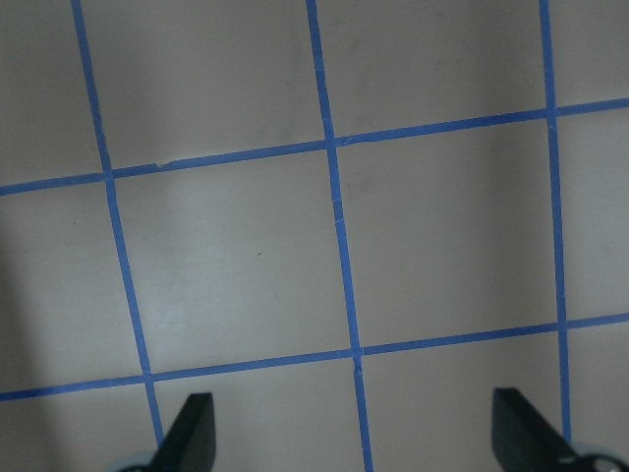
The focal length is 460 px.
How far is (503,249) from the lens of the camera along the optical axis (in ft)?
1.672

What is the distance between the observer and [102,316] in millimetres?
525

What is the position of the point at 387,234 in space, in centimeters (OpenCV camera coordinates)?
(7.9, -0.2, 50.8)

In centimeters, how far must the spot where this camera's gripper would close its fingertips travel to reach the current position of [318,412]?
41.1

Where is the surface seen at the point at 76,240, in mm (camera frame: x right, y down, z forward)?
(-269, 5, 512)

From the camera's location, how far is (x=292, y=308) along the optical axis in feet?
1.713

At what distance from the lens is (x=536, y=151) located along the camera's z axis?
493mm

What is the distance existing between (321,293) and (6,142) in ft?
1.257

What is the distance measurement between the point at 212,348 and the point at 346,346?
0.155 m

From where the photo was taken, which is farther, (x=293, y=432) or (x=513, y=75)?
(x=293, y=432)

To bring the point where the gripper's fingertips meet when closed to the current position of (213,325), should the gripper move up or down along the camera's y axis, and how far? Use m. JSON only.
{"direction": "down", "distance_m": 0.046}

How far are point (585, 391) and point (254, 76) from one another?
522mm

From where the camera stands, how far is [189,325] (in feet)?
1.728

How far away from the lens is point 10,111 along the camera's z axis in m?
0.490

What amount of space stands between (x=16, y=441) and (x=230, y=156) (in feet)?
1.427

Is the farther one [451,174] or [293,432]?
[293,432]

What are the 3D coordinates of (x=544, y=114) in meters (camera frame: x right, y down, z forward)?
(0.244, -0.130, 0.487)

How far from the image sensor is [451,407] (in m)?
0.539

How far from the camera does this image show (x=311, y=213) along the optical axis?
505 millimetres

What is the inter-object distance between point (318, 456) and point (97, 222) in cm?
37.6

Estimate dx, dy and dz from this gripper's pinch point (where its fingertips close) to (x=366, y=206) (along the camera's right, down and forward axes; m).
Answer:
(0.043, -0.091, 0.343)

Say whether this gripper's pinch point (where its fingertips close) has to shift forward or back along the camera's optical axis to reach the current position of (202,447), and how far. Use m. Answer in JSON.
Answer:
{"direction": "back", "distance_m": 0.029}

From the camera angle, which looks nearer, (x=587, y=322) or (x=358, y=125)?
(x=358, y=125)

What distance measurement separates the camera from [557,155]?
0.493 m

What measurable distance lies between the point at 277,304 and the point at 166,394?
0.569ft
